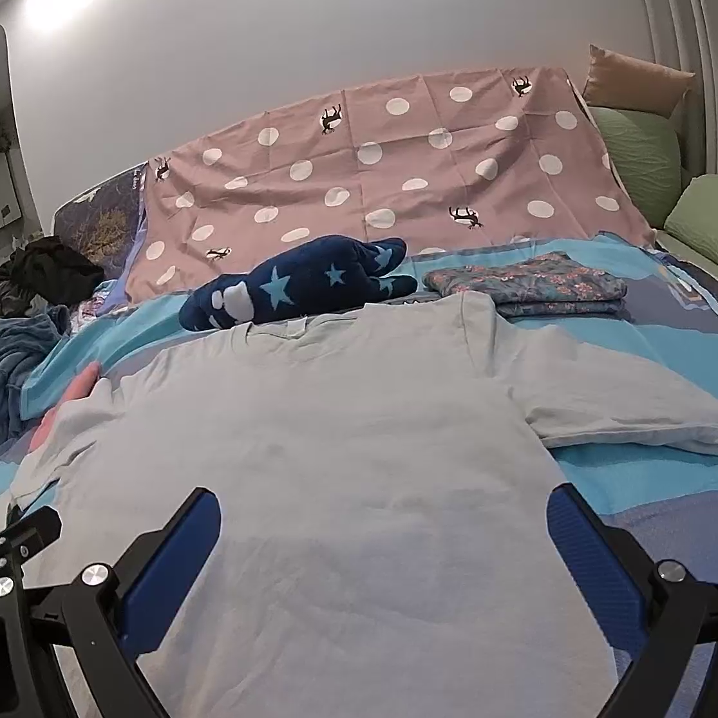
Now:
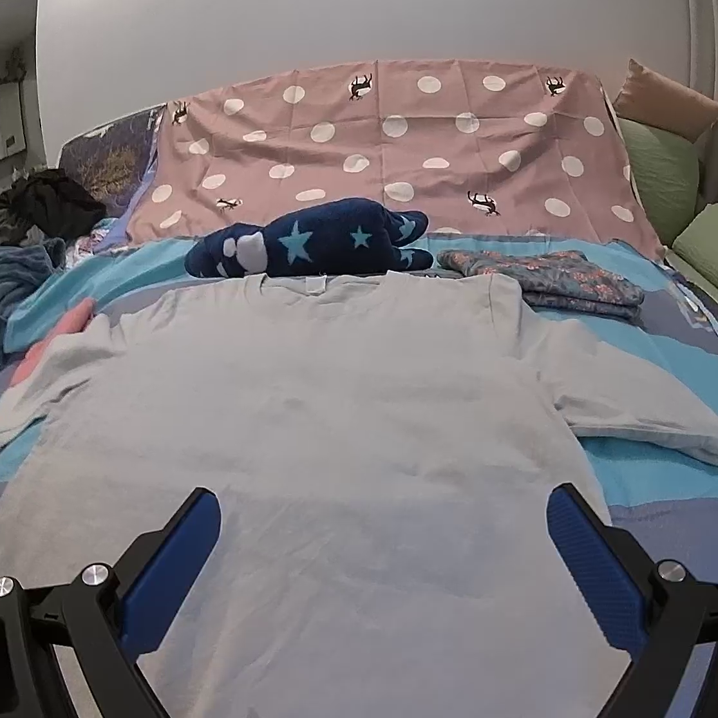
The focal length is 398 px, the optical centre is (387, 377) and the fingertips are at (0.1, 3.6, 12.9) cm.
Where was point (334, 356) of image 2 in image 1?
[311, 398]
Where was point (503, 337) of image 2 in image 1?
[476, 356]
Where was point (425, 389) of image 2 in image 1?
[396, 421]
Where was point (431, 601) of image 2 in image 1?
[398, 631]
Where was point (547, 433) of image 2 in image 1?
[516, 451]
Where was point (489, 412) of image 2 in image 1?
[458, 437]
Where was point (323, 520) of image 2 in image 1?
[295, 559]
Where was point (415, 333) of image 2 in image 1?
[388, 365]
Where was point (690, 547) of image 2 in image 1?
[687, 546]
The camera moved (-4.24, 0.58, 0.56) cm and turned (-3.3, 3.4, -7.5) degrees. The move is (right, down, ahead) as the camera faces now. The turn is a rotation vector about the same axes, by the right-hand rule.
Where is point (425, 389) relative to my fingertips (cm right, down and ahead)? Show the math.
In image 1: (396, 421)
Lens distortion: small
With the camera's turn undone = (396, 421) rotated by (3.3, -3.4, 7.5) degrees = (368, 397)
Disparity in x = 368 - 425 = -57 px
Pixels from centre = 368 - 387 = -19 px
Depth = (focal length × move right - pixels from centre × move ahead) / disparity = (398 × (-4.24) - (-19) × 0.56) / (-57) = (-1687.52 - (-10.64)) / (-57) = -1676.88 / (-57) = 29.4 cm
Right of the camera = (x - centre x) × depth / focal length = (425 - 387) × 29.4 / 398 = 2.8 cm
Down from the camera = (y - centre y) × depth / focal length = (389 - 377) × 29.4 / 398 = 0.9 cm
From the fingertips = (right, down, depth) - fingertips = (2.8, 0.9, 29.4) - (0.1, 3.6, 12.9) = (2.7, -2.7, 16.5) cm
Between the fingers? no
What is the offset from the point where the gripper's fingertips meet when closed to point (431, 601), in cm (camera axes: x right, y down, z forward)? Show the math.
In image 1: (398, 631)
Lens distortion: too large to triangulate
Depth by eye ≈ 17.0 cm
Right of the camera ≈ 2.1 cm
Down from the camera ≈ 10.9 cm
From the fingertips = (right, down, depth) - fingertips = (2.1, 10.9, 17.0) - (0.1, 3.6, 12.9) = (2.0, 7.3, 4.1) cm
Between the fingers? no
